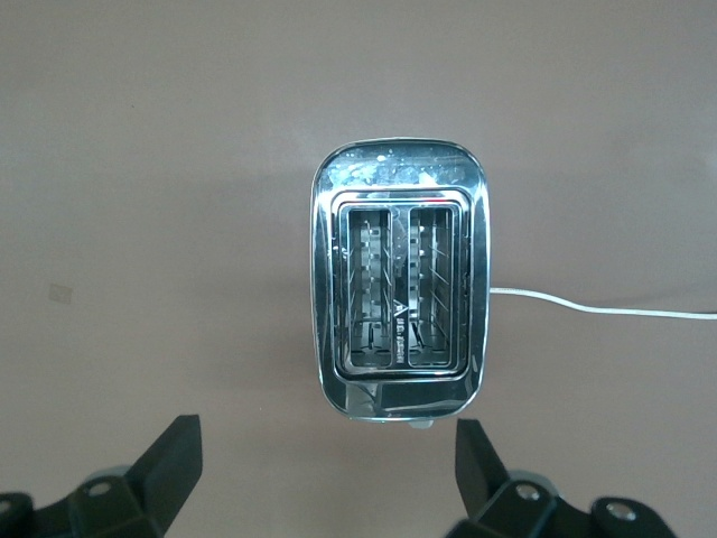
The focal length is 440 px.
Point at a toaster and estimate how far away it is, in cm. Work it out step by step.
Position in the image: (401, 281)
Endpoints: (401, 138), (401, 419)
Apparent size = 419 - 138 = 281 px
True size: about 24.7 cm
Distance = focal length * true size / apparent size = 440 * 24.7 / 281 = 38.7 cm
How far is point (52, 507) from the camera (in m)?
0.105
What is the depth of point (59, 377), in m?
0.577
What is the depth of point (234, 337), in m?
0.570
